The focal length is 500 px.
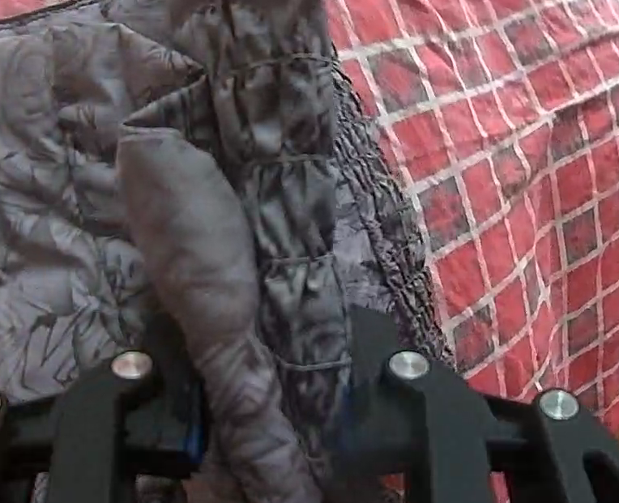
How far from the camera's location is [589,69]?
416 mm

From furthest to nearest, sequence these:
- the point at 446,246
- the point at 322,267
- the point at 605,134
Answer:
the point at 605,134, the point at 446,246, the point at 322,267

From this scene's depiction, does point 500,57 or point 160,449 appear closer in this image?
point 160,449

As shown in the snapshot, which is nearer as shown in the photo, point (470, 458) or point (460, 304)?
point (470, 458)

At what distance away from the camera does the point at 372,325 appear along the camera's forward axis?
0.314 feet

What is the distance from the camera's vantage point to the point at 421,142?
33.3cm

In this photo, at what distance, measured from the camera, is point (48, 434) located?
0.220 ft

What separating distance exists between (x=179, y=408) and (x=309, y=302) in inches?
1.11

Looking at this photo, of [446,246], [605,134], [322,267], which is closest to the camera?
[322,267]

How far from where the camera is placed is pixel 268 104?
0.083 meters

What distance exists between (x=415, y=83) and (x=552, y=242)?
213 millimetres

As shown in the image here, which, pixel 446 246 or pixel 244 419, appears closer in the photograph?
pixel 244 419

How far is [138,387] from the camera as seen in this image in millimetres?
76

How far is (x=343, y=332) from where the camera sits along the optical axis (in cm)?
8.7

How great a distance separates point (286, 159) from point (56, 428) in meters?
0.059

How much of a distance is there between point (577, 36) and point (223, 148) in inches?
18.66

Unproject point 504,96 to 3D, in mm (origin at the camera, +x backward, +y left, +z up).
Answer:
(-395, -172, 128)

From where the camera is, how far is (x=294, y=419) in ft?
0.276

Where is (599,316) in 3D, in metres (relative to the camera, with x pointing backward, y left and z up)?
(-0.451, -0.299, -0.079)

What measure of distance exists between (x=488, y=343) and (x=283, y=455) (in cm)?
31.0

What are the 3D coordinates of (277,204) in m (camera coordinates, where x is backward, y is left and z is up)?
(-0.085, 0.005, 0.008)

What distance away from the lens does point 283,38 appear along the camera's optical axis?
0.083m

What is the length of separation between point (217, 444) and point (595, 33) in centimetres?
52.5
